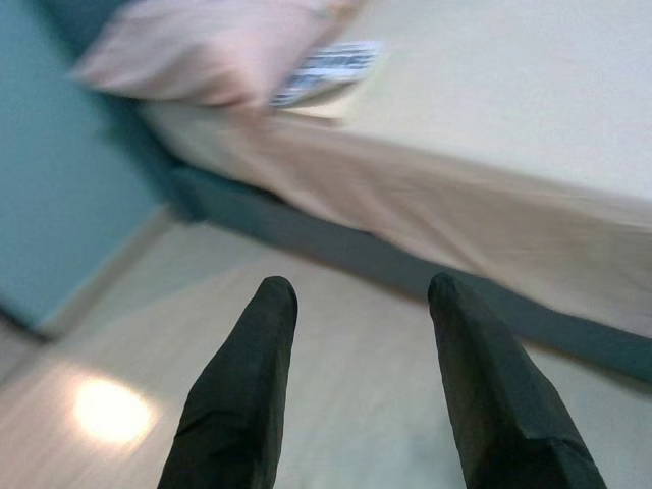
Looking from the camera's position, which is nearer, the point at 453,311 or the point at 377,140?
the point at 453,311

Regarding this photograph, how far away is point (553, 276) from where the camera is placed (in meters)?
0.591

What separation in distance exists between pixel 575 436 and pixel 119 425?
100.8 centimetres

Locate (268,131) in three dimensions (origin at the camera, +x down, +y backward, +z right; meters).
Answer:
(-0.188, -0.700, -0.103)

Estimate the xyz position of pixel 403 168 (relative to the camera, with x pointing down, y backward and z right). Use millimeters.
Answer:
(-109, -606, 108)

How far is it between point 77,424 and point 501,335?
1.057 m

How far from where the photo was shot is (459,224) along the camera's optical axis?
620 mm

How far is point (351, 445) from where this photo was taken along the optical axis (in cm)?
78.8

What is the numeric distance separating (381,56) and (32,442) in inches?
41.51

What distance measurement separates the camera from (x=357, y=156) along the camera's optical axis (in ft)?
2.094

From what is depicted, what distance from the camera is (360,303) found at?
3.163 feet

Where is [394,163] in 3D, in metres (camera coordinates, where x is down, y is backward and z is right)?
(-0.117, -0.611, 0.095)

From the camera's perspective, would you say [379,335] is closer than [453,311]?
No

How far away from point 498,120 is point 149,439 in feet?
2.890

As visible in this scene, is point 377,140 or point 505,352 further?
point 377,140

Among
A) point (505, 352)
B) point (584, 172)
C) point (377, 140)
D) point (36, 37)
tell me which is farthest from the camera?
point (36, 37)

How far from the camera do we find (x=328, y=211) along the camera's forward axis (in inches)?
29.90

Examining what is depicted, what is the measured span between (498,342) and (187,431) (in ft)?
0.181

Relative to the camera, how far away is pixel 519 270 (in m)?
0.617

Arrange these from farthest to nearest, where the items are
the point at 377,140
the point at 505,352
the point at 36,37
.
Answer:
the point at 36,37 → the point at 377,140 → the point at 505,352

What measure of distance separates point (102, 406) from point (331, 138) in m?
0.761

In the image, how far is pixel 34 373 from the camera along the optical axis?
97.1 cm

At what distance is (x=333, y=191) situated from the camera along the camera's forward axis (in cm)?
71.3
